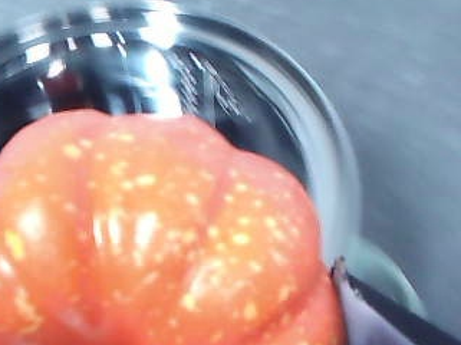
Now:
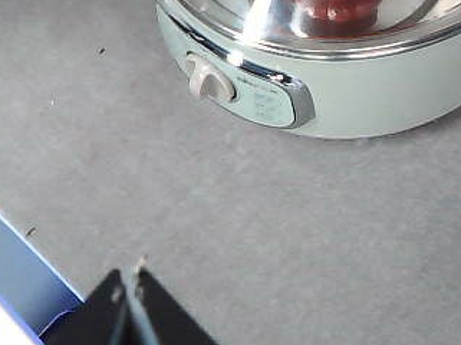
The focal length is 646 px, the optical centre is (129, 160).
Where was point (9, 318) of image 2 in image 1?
out of view
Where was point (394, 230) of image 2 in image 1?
out of view
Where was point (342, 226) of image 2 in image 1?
out of view
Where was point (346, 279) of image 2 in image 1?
out of view
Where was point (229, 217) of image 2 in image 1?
out of view
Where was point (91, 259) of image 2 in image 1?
out of view
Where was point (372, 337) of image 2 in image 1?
out of view
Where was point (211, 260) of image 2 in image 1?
out of view
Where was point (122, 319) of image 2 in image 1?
on the gripper
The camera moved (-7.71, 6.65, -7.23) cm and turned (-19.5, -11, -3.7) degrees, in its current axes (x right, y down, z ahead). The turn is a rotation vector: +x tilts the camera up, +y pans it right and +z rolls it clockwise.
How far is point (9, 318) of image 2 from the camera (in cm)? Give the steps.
Same point in image 1: out of view, so can't triangulate
Depth by eye ≈ 47.5 cm
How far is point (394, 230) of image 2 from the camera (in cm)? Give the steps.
Same point in image 1: out of view, so can't triangulate
Depth by eye ≈ 42.5 cm
